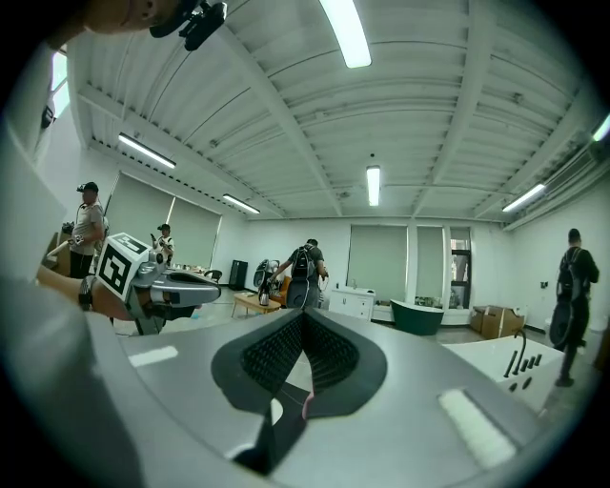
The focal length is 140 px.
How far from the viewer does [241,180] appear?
3.098 meters

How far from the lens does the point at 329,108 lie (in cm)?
128.9

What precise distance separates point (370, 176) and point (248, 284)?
5203 mm

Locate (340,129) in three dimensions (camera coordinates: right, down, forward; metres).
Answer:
(0.451, -1.413, 1.553)

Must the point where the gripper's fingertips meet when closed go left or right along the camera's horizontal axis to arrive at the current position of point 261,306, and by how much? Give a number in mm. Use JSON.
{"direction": "left", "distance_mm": 755}

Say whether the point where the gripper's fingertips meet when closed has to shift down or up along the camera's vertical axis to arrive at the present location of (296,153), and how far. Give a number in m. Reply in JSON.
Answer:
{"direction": "up", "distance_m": 1.447}

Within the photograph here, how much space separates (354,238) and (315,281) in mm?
2551

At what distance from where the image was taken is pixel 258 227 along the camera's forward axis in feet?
18.275

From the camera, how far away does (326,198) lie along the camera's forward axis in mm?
3571

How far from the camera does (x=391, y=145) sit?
1615 millimetres

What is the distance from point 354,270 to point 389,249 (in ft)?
3.713

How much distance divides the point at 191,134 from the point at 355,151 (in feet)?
8.599

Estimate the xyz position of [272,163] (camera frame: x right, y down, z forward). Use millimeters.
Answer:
(-609, -1396, 2428)

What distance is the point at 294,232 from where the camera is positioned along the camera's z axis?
4837 millimetres

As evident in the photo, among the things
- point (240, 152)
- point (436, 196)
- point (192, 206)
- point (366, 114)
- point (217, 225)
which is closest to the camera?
point (366, 114)

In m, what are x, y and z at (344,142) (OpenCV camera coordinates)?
(0.547, -1.361, 1.762)

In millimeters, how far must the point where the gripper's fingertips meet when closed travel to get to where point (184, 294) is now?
185

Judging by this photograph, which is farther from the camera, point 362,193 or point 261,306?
point 362,193

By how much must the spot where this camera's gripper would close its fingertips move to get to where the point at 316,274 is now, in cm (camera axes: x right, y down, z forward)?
(17.0, 44.9, 190.5)

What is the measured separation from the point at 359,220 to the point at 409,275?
2.024 m

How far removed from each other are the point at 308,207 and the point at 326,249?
4.509 feet

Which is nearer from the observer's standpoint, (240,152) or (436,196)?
(240,152)

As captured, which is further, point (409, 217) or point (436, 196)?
point (409, 217)

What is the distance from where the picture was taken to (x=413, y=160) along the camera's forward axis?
176.2cm

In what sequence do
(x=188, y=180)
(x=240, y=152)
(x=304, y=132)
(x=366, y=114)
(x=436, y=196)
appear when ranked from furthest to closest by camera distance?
(x=188, y=180) > (x=436, y=196) > (x=240, y=152) > (x=304, y=132) > (x=366, y=114)

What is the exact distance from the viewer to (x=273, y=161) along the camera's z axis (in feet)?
7.822

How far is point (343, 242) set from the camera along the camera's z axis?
412.9 cm
